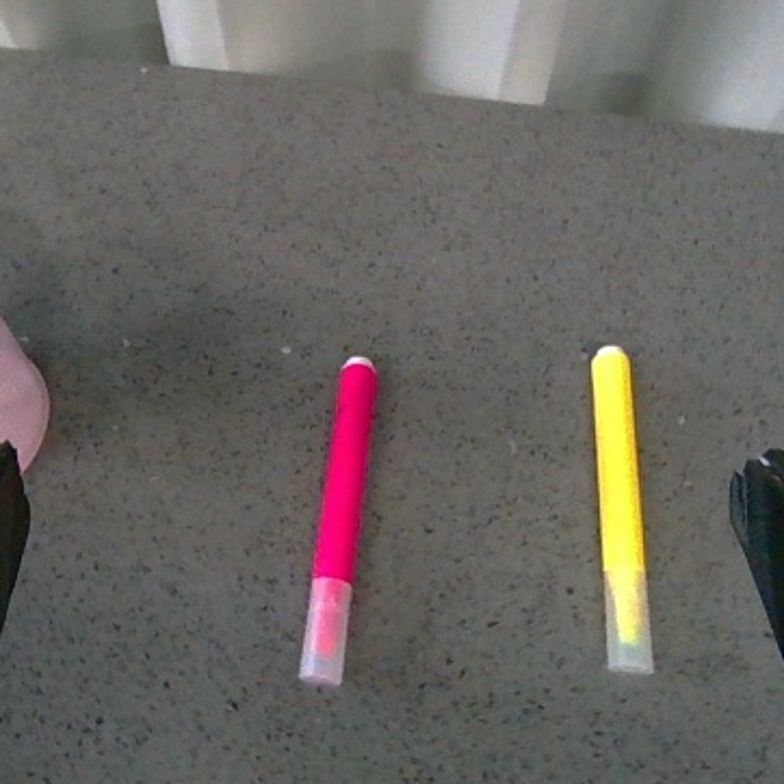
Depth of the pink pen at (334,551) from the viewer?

32.8 centimetres

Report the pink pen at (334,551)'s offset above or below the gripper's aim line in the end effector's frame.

down by 18.4 centimetres

